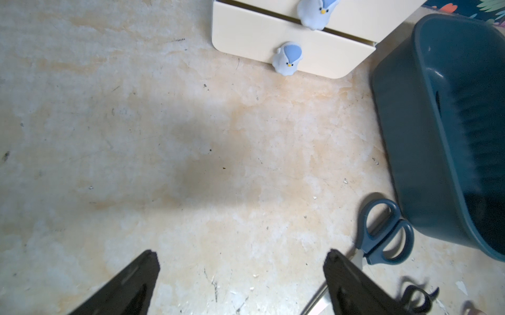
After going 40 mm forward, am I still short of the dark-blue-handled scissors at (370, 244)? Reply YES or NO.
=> YES
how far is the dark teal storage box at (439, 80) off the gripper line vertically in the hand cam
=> 67 mm up
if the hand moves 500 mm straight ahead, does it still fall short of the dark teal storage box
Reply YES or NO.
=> NO
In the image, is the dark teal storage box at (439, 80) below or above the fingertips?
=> above
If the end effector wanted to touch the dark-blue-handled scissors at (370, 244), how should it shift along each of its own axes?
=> 136 mm right; 76 mm down; 68 mm forward
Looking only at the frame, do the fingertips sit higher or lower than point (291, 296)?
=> higher
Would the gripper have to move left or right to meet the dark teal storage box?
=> right
